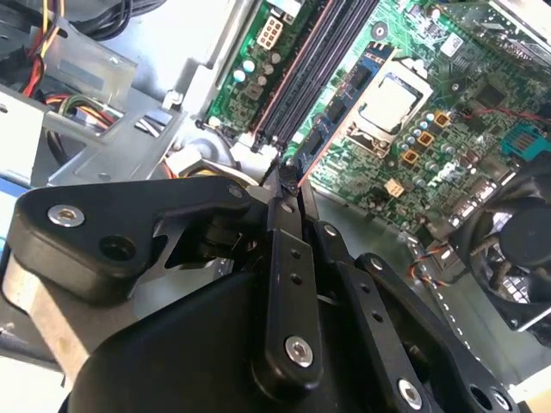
### From where the camera sits, does pixel x=48, y=330 lie nearer than pixel x=343, y=249?
yes

### Compute the depth of pixel x=336, y=33 in camera coordinates. Use cm.
approximately 23.6 centimeters

### How far does pixel x=225, y=232 lie from the point of view of this shot in cm?
approximately 10.9 centimeters

### What is the direct line distance between pixel x=430, y=245 and pixel x=343, y=249 in cm?
approximately 22.8 centimeters

### Tell me how far it is between pixel x=404, y=197 and pixel x=225, y=232. Use cm.
approximately 24.6 centimeters

### How far does pixel x=336, y=33 sit from pixel x=48, y=330 in cm?
approximately 23.9 centimeters

### the depth at pixel x=531, y=105 in cm?
approximately 27.0 centimeters

### Estimate the distance from the camera to pixel x=430, y=245. Use cm.
approximately 31.1 centimeters

